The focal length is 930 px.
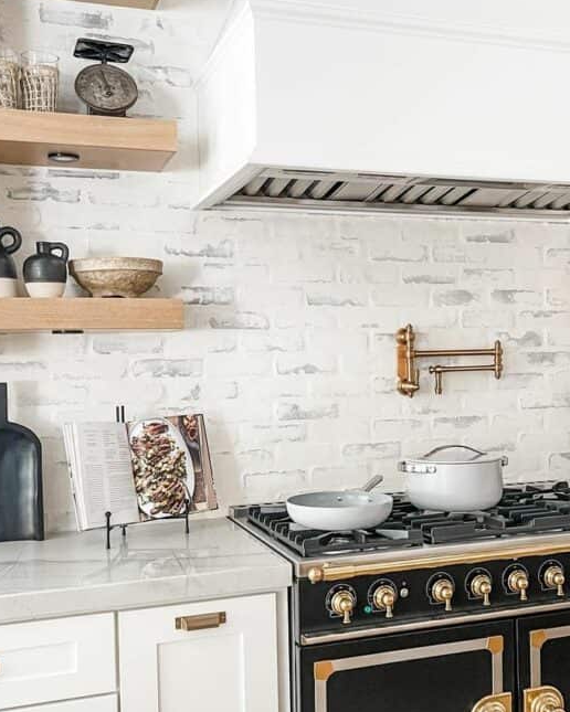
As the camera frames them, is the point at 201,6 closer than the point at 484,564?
No

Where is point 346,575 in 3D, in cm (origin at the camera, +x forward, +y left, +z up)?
(200, -13, -48)

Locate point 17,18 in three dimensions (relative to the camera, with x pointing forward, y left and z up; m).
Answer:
(2.46, 0.68, 0.86)

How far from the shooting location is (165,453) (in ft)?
7.64

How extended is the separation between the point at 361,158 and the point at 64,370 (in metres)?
0.96

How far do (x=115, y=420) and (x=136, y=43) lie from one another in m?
1.01

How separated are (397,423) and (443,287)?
0.44m

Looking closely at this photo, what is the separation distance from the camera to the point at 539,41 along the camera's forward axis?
226cm

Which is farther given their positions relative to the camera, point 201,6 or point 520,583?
point 201,6

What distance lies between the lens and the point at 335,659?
200cm

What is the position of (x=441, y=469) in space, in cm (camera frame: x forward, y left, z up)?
(233, -40, -29)

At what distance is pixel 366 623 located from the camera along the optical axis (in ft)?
6.62

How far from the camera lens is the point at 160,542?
7.41 ft

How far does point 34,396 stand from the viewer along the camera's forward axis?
8.05 feet

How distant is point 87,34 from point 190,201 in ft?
1.63

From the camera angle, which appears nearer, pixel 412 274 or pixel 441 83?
pixel 441 83

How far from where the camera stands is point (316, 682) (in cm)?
199

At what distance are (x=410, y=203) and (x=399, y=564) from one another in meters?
1.11

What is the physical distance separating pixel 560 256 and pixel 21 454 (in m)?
1.73

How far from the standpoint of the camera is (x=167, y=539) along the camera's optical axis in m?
2.29

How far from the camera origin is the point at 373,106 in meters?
2.14
